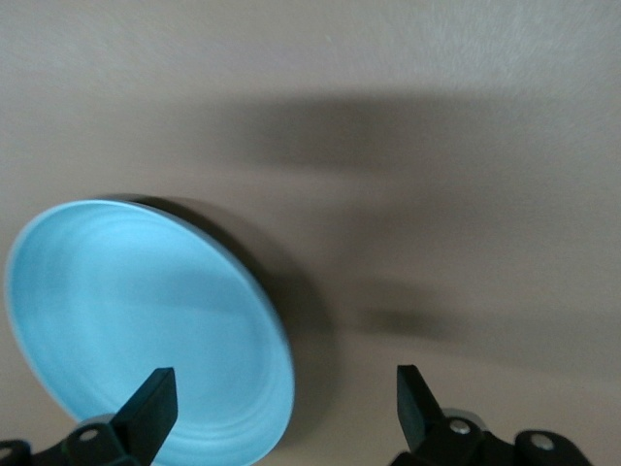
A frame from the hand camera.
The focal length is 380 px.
What is the distance between the camera and the point at [384, 116] (mm)?
Answer:
175 mm.
Find the depth of the point at [337, 158]. Report lengths in mm.
Answer:
188 mm.
How far away from the viewer does the point at [335, 382] sit (mm)?
Answer:
238 mm.
Please determine how far apart the point at [399, 338] and the point at [533, 449] are. Report lengths in mm.
Answer:
122 mm.
How far is the point at [185, 83] from me, looking through this camera (mm)?
Answer:
195 mm.
how much farther is the point at [431, 66] compared to the point at [533, 449]
Report lengths in mm.
Answer:
71 mm.
